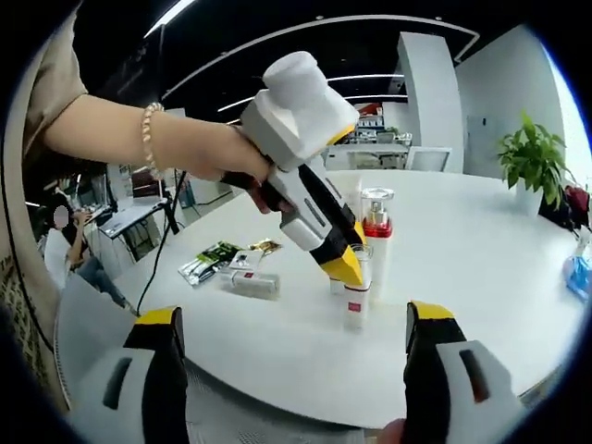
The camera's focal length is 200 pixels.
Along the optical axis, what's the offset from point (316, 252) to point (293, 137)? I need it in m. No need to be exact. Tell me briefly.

Close to -0.04 m.

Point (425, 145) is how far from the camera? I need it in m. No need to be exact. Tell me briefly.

Around 1.95 m.

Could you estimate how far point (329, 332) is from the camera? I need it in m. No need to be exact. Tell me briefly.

Around 0.23 m.

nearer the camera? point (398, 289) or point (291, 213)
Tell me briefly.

Point (291, 213) is closest.

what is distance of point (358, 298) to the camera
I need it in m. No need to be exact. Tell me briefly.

0.19 m from the camera.

